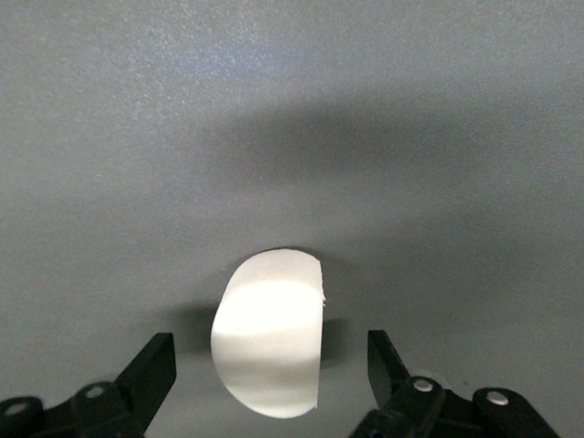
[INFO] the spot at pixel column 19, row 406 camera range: 3.9 in
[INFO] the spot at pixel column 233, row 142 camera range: 5.5 in
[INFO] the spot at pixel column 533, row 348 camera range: 6.8 in
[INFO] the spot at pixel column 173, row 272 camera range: 6.2 in
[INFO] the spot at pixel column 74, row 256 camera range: 6.1 in
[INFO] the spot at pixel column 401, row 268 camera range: 6.2 in
